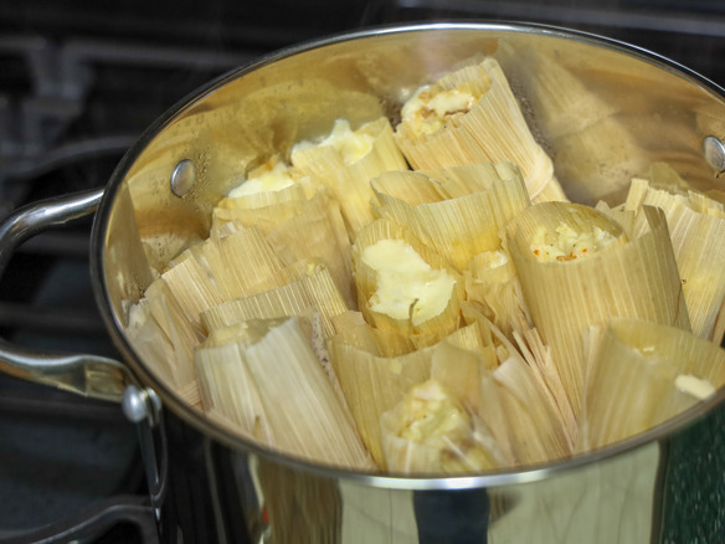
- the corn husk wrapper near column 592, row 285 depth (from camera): 55.0 centimetres.
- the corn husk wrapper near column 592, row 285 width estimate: 6.4 centimetres.
